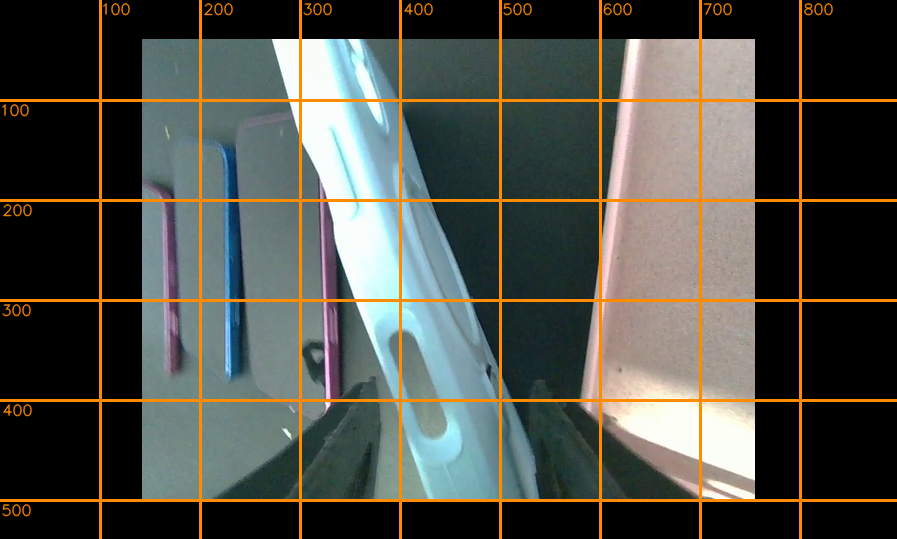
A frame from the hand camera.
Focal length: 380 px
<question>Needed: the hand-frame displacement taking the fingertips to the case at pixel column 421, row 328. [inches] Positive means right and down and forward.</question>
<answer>-0.3, -1.0, -0.1</answer>
